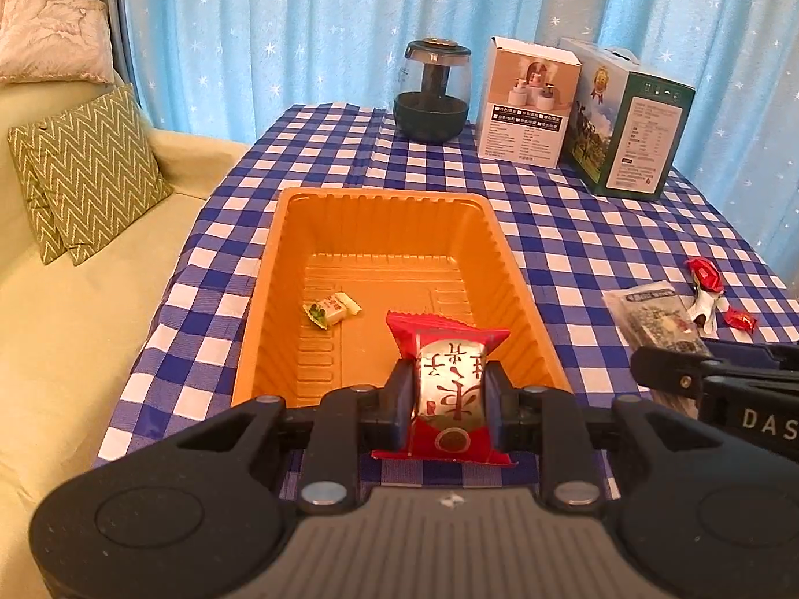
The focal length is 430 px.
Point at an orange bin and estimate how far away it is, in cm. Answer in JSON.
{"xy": [412, 252], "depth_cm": 45.7}
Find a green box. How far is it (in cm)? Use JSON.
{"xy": [628, 119], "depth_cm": 56.3}
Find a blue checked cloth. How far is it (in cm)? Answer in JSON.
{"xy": [576, 244], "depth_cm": 52.3}
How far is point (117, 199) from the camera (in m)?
0.869
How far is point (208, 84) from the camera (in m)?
1.039
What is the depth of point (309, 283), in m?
0.403
